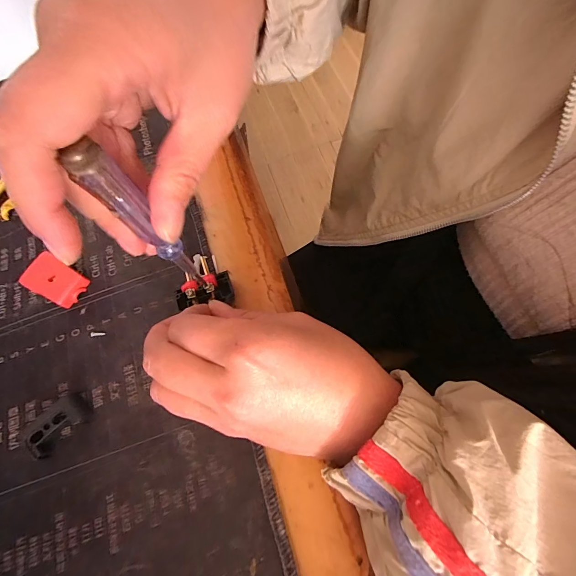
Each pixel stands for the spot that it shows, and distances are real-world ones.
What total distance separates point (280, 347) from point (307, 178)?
1.110 meters

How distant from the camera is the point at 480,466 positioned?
137 mm

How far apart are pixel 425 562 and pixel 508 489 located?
0.144 feet

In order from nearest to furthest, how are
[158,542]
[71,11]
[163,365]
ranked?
[71,11]
[163,365]
[158,542]

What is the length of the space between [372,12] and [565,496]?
0.961 feet

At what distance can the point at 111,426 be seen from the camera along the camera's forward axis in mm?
215

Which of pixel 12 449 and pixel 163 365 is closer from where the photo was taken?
pixel 163 365

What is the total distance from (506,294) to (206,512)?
260mm

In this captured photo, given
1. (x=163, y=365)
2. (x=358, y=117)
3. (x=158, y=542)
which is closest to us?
(x=163, y=365)

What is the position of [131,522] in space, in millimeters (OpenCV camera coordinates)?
(-88, 132, 193)

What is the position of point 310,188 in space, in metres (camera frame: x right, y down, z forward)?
(0.078, -0.344, 1.188)

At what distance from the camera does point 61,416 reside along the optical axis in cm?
21.2

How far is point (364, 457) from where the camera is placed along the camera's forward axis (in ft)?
0.510

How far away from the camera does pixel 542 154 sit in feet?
0.622

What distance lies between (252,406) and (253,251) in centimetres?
13.1

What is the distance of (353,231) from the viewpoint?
38.5 centimetres

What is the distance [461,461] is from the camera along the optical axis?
14.0cm

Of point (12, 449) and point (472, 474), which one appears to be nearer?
point (472, 474)

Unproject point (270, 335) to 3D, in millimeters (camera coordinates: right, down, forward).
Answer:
(-8, 22, 158)

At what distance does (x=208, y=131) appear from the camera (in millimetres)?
148

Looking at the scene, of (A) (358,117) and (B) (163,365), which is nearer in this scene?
(B) (163,365)

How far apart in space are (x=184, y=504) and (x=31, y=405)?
124 mm

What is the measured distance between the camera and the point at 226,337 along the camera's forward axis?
0.157 metres
